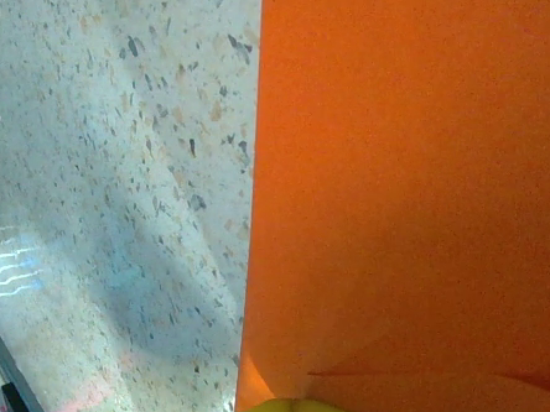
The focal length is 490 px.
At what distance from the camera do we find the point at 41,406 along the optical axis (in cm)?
36.2

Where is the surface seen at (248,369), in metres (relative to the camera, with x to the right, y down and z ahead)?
(-0.006, 0.035, 0.101)

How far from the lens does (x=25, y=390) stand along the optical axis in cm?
40.8

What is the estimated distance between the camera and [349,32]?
2.47 inches

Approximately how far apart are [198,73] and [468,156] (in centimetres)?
5.7

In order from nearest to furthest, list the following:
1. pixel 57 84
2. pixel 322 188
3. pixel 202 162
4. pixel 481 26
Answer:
1. pixel 481 26
2. pixel 322 188
3. pixel 202 162
4. pixel 57 84

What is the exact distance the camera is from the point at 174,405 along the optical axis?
145 millimetres

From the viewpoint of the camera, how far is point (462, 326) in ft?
0.194

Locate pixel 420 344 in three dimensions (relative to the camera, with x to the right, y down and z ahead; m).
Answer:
(0.020, 0.019, 0.065)

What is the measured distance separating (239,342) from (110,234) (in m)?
0.067

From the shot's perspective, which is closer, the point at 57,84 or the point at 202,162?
the point at 202,162

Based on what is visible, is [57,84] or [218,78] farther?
[57,84]

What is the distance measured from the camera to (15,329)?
0.369m

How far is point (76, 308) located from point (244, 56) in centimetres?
16.3

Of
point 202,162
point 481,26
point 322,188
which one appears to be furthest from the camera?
point 202,162

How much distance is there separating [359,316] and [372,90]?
0.033m

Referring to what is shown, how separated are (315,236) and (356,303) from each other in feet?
0.040

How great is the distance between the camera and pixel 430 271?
61mm

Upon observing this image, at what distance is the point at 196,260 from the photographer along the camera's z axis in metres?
0.112

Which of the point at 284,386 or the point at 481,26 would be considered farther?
the point at 284,386

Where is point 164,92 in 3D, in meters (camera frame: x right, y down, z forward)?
(-0.024, -0.024, 0.106)

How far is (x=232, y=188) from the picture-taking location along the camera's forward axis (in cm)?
9.4

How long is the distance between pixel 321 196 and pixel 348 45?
0.021m
